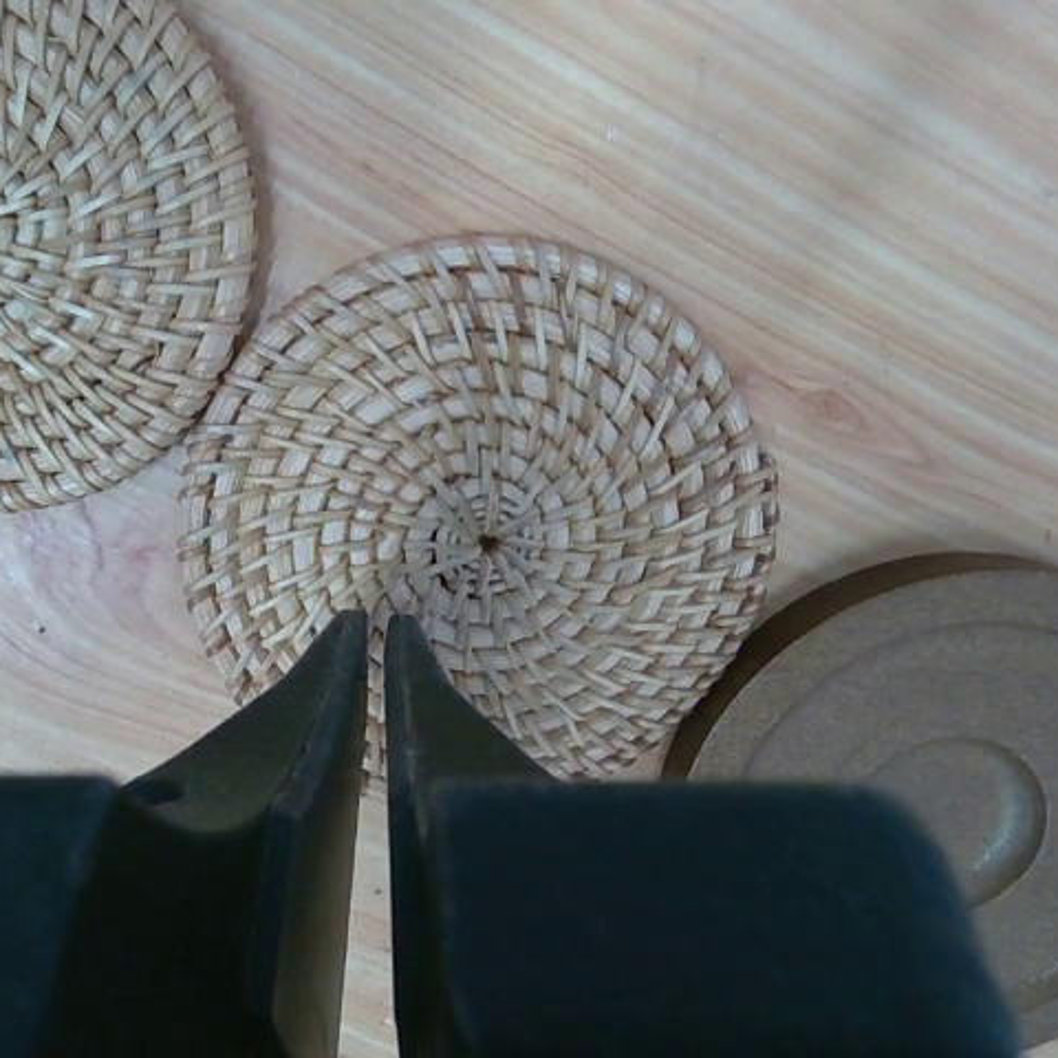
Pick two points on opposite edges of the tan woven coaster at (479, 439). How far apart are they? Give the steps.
True span ≈ 10.5 cm
Opposite edges: (202, 427), (771, 558)
Span in the image = √((771 - 202)² + (558 - 427)²) = 584 px
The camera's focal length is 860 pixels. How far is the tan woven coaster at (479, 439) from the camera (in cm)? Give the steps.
Distance from the camera = focal length × true span / span in the image = 860 × 10.5 / 584 = 15.5 cm
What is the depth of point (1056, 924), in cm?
17.9
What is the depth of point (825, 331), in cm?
15.0
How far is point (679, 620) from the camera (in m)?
0.16
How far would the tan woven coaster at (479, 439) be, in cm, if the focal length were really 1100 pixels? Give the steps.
Distance from the camera = focal length × true span / span in the image = 1100 × 10.5 / 584 = 19.8 cm
